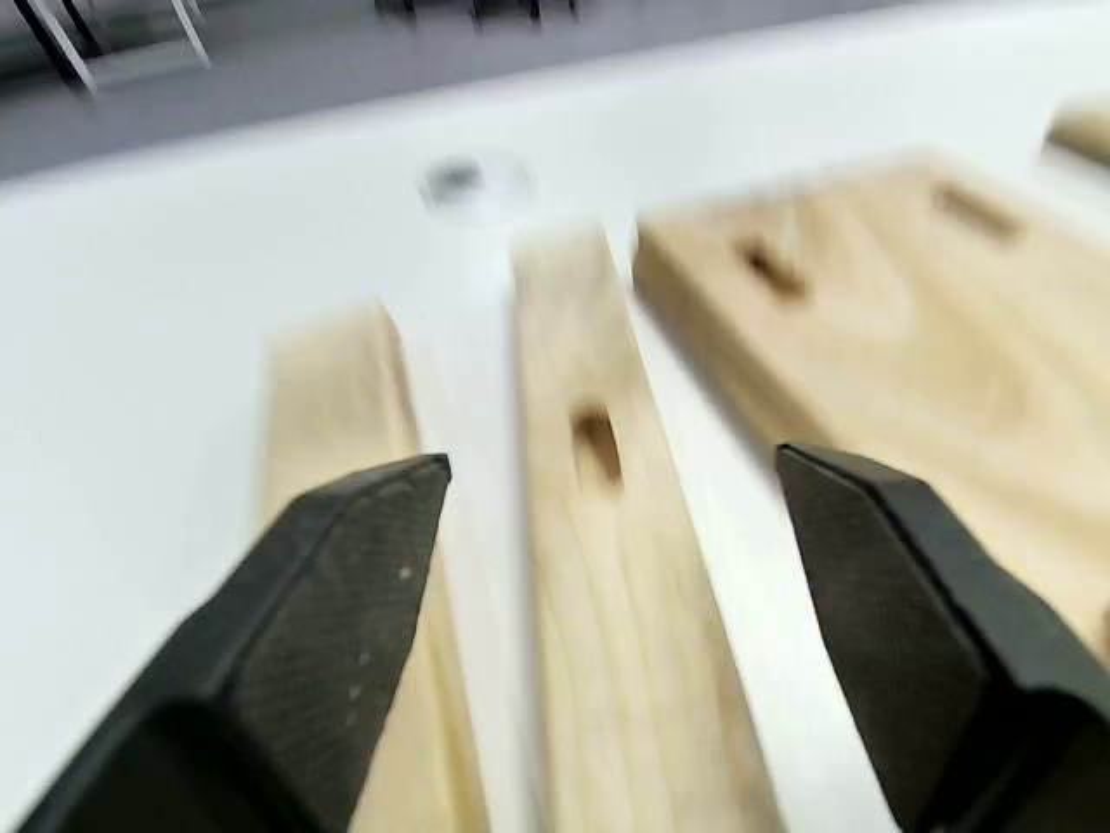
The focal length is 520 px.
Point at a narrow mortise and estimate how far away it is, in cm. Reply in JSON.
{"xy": [958, 203], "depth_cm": 22.9}
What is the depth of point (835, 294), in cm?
18.9
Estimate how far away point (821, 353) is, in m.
0.172
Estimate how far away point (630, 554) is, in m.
0.136
